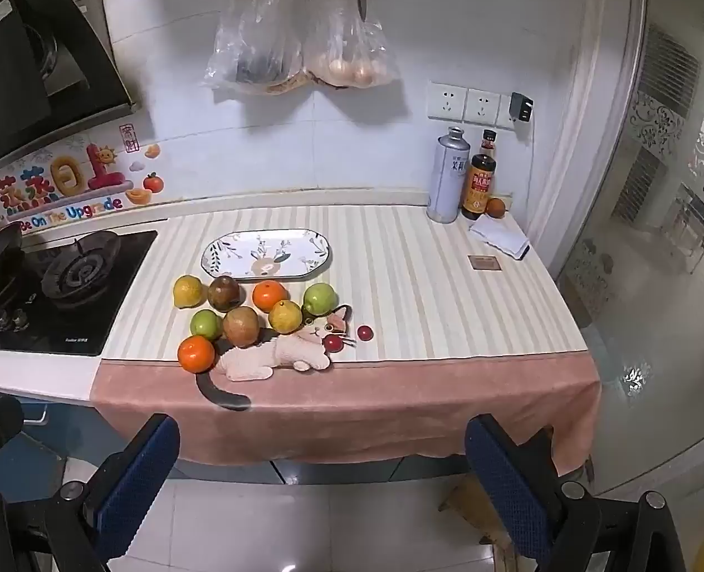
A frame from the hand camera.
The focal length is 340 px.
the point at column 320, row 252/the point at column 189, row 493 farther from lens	point at column 189, row 493
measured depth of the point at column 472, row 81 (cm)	67.2
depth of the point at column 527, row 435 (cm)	66.2
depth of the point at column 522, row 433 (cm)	64.4
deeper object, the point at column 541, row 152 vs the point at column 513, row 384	point at column 541, row 152
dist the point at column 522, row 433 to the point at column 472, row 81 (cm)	80.1
